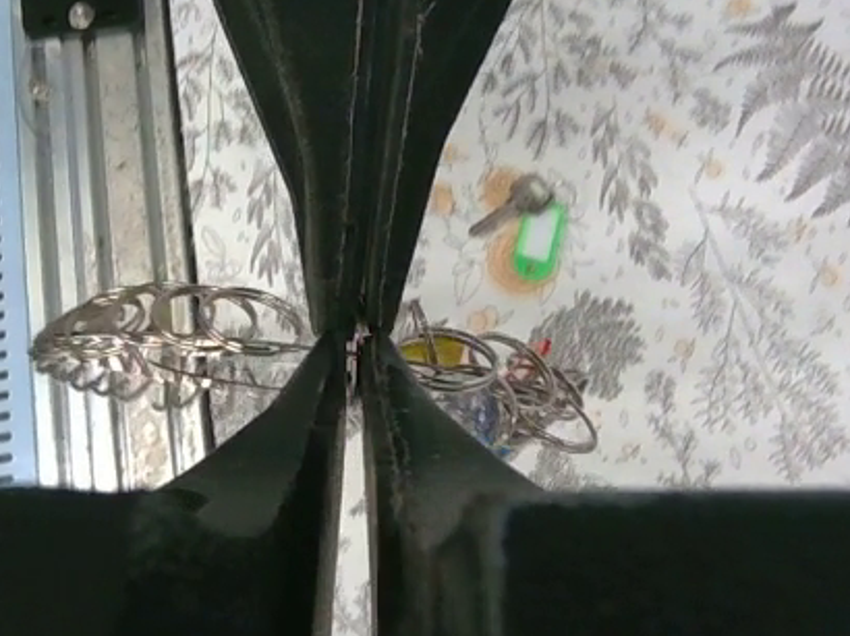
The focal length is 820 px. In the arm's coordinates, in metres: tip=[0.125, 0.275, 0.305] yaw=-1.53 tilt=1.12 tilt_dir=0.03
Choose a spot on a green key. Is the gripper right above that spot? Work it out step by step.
Green key: at (529, 241)
Going straight down, the gripper lands at: (357, 419)
Offset right in the image ~ 0.097 m
Offset up in the image ~ 0.099 m
Image right, in the arm's axes = (cos(yaw), sin(yaw)) = (cos(-1.53), sin(-1.53)) = (0.041, -0.999)
Image up, in the arm's axes = (-sin(yaw), cos(yaw)) = (0.999, 0.041)
Move = offset right * image right + offset up * image up = 0.097 * (0.041, -0.999) + 0.099 * (0.999, 0.041) = (0.103, -0.093) m
New position = tip + move = (0.125, 0.275) + (0.103, -0.093) = (0.228, 0.182) m
Length of the move = sqrt(0.103**2 + (-0.093)**2) = 0.139 m
Lined up (within 0.02 m)? 0.139 >= 0.02, so no
